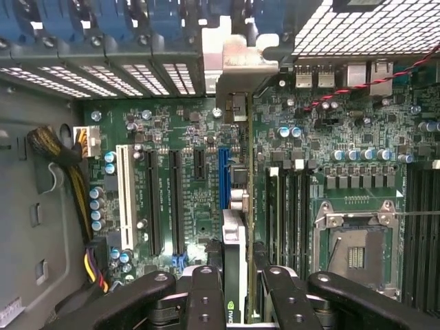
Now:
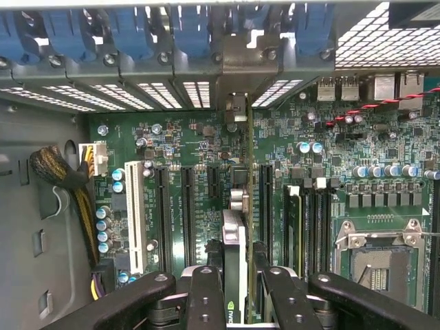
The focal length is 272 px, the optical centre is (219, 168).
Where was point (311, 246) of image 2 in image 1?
[291, 226]
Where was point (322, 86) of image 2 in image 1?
[300, 74]
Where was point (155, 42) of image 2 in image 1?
[135, 26]
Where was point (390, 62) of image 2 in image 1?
[359, 50]
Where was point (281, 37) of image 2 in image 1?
[246, 22]
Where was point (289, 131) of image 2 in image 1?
[270, 117]
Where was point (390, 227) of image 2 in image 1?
[366, 208]
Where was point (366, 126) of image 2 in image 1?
[343, 113]
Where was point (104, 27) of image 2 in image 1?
[91, 13]
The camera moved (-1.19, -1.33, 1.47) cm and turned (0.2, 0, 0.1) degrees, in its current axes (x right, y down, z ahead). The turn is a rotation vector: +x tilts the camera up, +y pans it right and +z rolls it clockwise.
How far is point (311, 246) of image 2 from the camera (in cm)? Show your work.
Match in image 1: (291, 226)
Lens distortion: small
With the camera's turn undone = (291, 226) rotated by (-0.2, 0, -0.1) degrees = (291, 227)
Disparity in x = 291 - 311 = -20 px
Pixels from centre = 291 - 219 = 72 px
Depth = (focal length * move right - pixels from centre * move ahead) / disparity = (272 * (-1.19) - 72 * 1.47) / (-20) = (-323.68 - 105.84) / (-20) = -429.52 / (-20) = 21.5 cm
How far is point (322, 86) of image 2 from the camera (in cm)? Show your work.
Match in image 1: (300, 74)
Lens distortion: small
With the camera's turn undone = (300, 74) rotated by (-0.2, 0, -0.1) degrees = (300, 75)
Disparity in x = 300 - 322 = -22 px
Pixels from centre = 300 - 219 = 81 px
Depth = (focal length * move right - pixels from centre * move ahead) / disparity = (272 * (-1.19) - 81 * 1.47) / (-22) = (-323.68 - 119.07) / (-22) = -442.75 / (-22) = 20.1 cm
